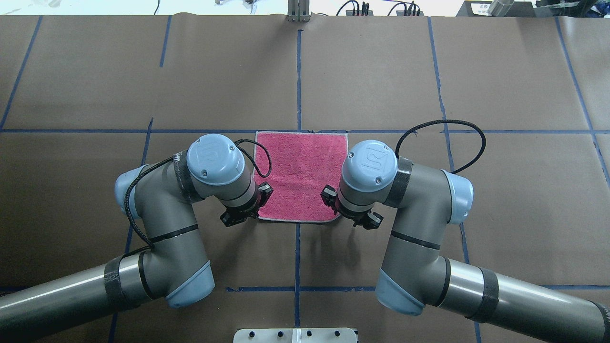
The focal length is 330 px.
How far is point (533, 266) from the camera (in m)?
0.78
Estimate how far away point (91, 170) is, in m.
0.85
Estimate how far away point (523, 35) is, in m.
1.02
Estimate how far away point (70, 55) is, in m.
0.98
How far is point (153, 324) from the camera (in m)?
0.73
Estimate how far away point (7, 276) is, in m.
0.76
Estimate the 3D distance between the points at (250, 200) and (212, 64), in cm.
53.4
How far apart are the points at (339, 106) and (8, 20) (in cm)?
104.9
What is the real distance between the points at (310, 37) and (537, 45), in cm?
68.2
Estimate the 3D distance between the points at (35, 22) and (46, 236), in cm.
68.7
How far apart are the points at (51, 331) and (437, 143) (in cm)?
87.6
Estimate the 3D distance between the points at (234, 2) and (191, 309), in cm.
102.6
